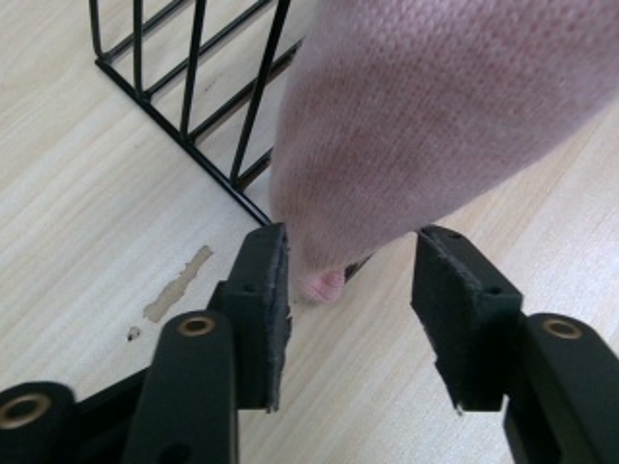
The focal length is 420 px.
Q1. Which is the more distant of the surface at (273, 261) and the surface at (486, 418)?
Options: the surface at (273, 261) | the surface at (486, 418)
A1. the surface at (486, 418)

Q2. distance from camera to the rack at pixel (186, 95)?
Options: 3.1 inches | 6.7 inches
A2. 6.7 inches

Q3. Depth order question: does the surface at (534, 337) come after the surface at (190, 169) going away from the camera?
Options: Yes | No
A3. No

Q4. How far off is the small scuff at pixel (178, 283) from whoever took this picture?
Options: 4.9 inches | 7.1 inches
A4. 7.1 inches

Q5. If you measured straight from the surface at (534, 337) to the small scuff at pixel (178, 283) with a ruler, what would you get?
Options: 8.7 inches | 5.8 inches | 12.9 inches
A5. 5.8 inches

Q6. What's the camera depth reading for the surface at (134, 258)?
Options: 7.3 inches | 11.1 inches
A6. 7.3 inches

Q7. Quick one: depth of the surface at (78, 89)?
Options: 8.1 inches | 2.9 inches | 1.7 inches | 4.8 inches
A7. 8.1 inches

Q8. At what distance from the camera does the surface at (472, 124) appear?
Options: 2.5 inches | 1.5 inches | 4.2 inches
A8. 2.5 inches

